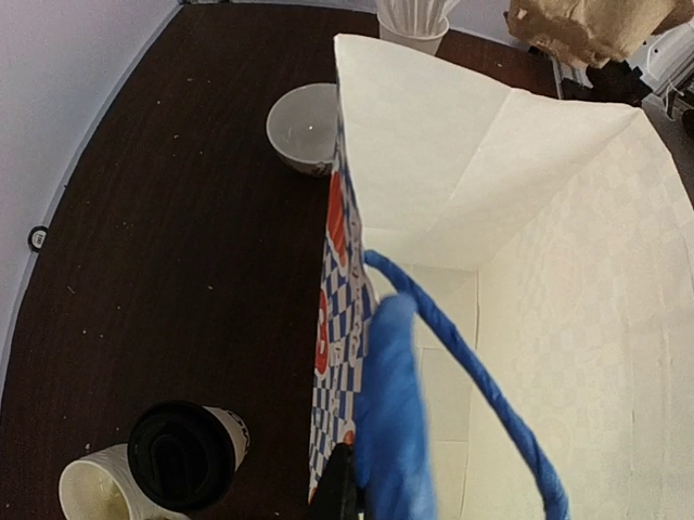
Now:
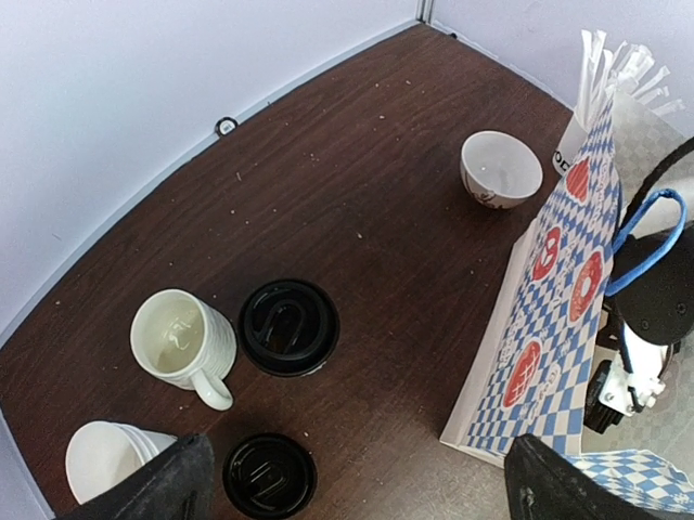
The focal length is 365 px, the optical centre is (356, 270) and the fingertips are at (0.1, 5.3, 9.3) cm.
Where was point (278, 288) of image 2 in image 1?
[144, 431]
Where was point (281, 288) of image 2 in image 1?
[147, 429]
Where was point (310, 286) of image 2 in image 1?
[171, 410]
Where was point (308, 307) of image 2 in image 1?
[181, 436]
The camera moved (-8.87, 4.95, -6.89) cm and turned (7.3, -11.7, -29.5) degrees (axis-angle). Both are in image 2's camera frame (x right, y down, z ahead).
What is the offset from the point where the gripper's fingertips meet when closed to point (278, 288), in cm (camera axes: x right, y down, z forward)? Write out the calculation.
Same point in image 1: (144, 431)
Lens distortion: too large to triangulate
Depth ≈ 30.9 cm
Right of the camera = (x - centre x) · depth / focal length = (278 - 356) · 30.9 / 365 = -6.6 cm
Down from the camera = (y - centre y) · depth / focal length = (288 - 270) · 30.9 / 365 = 1.5 cm
From the fingertips = (right, down, depth) - fingertips = (-6.6, 1.5, 30.9) - (0.1, 5.3, 9.3) = (-6.7, -3.8, 21.6) cm
Between the fingers? no
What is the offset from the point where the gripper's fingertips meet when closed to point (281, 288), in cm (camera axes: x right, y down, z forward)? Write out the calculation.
Same point in image 1: (147, 429)
Lens distortion: too large to triangulate
Depth ≈ 31.0 cm
Right of the camera = (x - centre x) · depth / focal length = (281 - 356) · 31.0 / 365 = -6.4 cm
Down from the camera = (y - centre y) · depth / focal length = (288 - 270) · 31.0 / 365 = 1.5 cm
From the fingertips = (right, down, depth) - fingertips = (-6.4, 1.5, 31.0) - (0.1, 5.3, 9.3) = (-6.5, -3.8, 21.7) cm
Between the fingers? no
